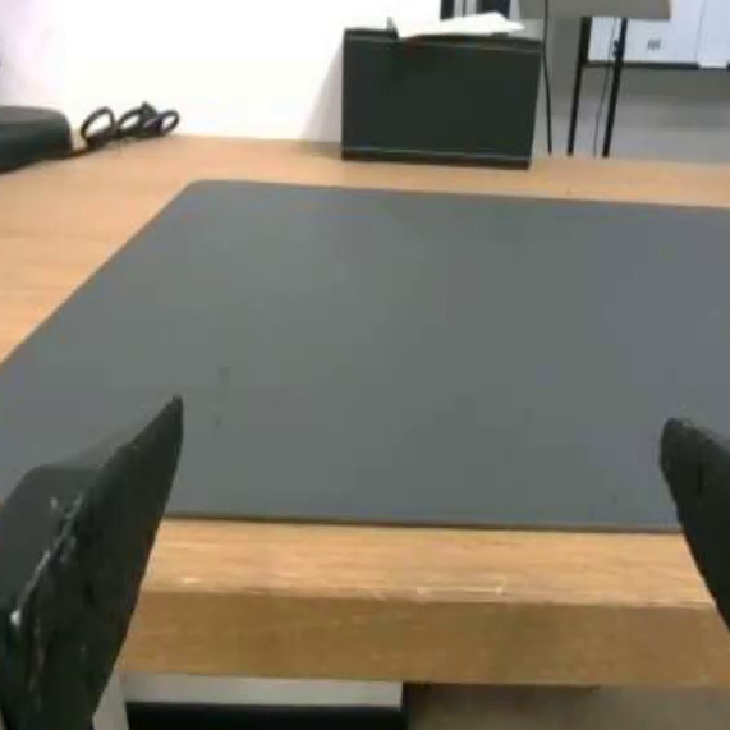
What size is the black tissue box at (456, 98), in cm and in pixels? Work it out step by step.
Physical span ≈ 19.5 cm
Edges: (342, 93), (536, 103)
Apparent span = √((536 − 342)² + (103 − 93)²) = 194 px
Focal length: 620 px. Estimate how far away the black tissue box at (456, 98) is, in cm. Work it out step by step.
Depth = focal length × physical span ÷ apparent span = 620 × 19.5 ÷ 194 = 62.3 cm
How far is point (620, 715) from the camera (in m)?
1.117
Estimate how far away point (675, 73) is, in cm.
276.1
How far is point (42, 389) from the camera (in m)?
0.223
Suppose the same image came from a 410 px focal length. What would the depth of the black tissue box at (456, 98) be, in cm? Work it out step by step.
Depth = focal length × physical span ÷ apparent span = 410 × 19.5 ÷ 194 = 41.2 cm
